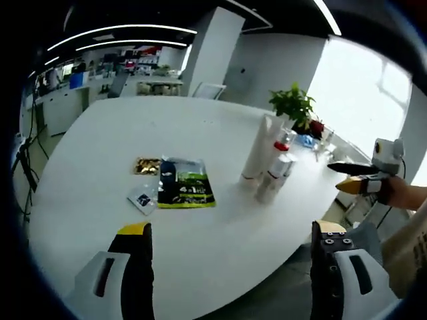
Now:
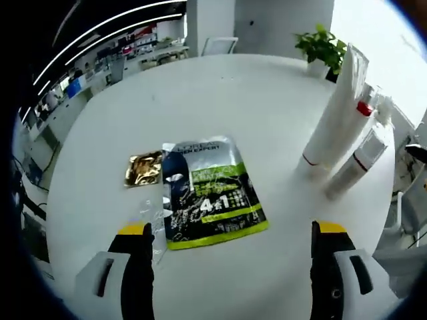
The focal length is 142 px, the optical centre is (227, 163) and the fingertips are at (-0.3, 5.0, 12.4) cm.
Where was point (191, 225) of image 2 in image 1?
[173, 197]
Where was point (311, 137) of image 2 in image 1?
[246, 161]
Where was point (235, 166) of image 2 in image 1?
[201, 175]
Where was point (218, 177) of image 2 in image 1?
[191, 178]
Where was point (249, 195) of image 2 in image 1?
[207, 189]
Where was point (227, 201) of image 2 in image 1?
[195, 189]
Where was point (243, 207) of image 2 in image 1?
[203, 193]
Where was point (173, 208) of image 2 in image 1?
[164, 188]
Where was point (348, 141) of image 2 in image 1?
[270, 166]
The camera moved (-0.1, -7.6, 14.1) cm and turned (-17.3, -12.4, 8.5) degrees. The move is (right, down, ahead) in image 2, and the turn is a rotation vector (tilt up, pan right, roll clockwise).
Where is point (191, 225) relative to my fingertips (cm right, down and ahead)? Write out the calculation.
Same point in image 1: (173, 197)
Lens distortion: small
Without the rotation = (173, 197) rotated by (17.3, 12.4, -8.5) degrees = (209, 158)
Disparity in y = 158 - 225 = -67 px
Pixels from centre = 158 - 163 = -5 px
Depth = (focal length * move down - pixels from centre * move ahead) / disparity = (142 * (-7.6) - (-5) * 14.1) / (-67) = (-1079.2 - (-70.5)) / (-67) = -1008.7 / (-67) = 15.1 cm
Right of the camera ~ -4.2 cm
Down from the camera ~ 7.2 cm
From the fingertips = (right, down, depth) - fingertips = (-4.2, 7.2, 15.1) - (-0.3, 5.0, 12.4) = (-3.9, 2.2, 2.7) cm
Between the fingers? no
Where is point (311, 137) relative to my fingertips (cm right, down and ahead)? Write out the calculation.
Same point in image 1: (246, 161)
Lens distortion: too large to triangulate
Estimated depth ~ 15.1 cm
Right of the camera ~ 10.4 cm
Down from the camera ~ -3.3 cm
From the fingertips = (right, down, depth) - fingertips = (10.4, -3.3, 15.1) - (-0.3, 5.0, 12.4) = (10.7, -8.3, 2.7) cm
Between the fingers? no
